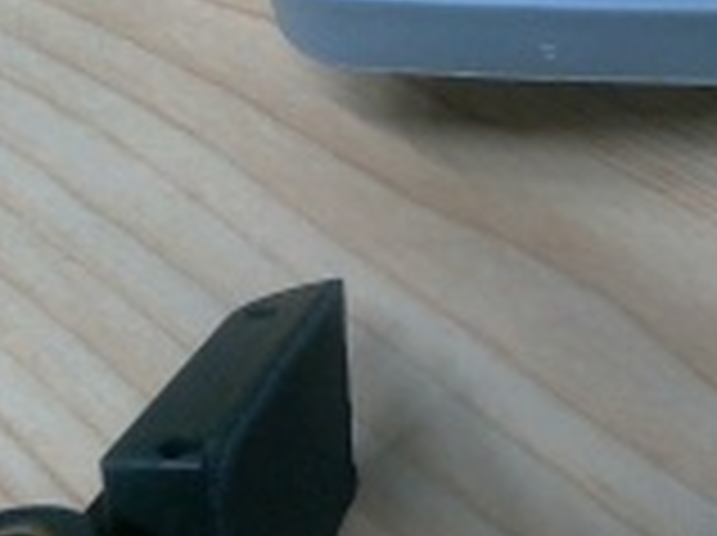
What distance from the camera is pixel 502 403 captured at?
11.0cm

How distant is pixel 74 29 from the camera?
15.3 centimetres

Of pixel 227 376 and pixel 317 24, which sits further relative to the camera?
pixel 317 24

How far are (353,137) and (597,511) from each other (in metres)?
0.060

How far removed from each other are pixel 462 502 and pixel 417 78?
0.062 meters

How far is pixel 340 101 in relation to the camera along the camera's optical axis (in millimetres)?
138

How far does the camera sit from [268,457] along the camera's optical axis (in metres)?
0.074

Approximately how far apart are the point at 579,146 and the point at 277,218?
40 millimetres

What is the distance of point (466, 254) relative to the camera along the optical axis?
12.2cm

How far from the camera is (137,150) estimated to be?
13.9cm

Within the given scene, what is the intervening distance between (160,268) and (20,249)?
18 millimetres

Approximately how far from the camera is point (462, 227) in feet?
0.407

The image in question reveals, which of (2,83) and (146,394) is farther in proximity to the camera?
(2,83)

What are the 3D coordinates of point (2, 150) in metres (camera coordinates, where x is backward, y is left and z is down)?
(-0.142, 0.046, -0.015)

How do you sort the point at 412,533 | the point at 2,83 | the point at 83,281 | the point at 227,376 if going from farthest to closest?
1. the point at 2,83
2. the point at 83,281
3. the point at 412,533
4. the point at 227,376

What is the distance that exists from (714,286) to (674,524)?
0.101 ft

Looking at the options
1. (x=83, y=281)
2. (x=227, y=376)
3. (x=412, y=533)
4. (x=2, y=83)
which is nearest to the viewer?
(x=227, y=376)

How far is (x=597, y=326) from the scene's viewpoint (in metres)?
0.113

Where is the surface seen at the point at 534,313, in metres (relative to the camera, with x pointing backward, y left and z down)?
(-0.116, -0.021, 0.005)

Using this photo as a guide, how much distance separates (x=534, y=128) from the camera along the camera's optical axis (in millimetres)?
131

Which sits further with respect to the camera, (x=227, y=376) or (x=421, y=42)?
(x=421, y=42)

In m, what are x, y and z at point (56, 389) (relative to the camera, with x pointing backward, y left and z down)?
(-0.121, 0.034, 0.014)

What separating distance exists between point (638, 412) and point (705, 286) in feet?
0.062
